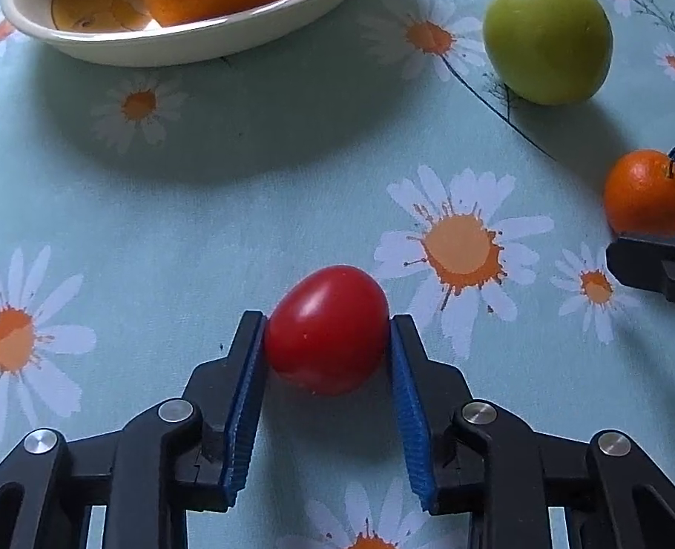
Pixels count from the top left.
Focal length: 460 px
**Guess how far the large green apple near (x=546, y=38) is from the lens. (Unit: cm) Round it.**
Approximately 13 centimeters.

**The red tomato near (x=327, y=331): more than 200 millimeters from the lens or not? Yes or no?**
No.

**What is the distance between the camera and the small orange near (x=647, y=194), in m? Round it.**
It's 0.13 meters away.

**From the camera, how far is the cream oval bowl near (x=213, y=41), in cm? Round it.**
It's 14 centimeters away.

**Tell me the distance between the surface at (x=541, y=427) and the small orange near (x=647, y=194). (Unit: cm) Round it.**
Close to 8 centimeters.

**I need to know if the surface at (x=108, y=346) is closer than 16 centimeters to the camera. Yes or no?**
Yes.

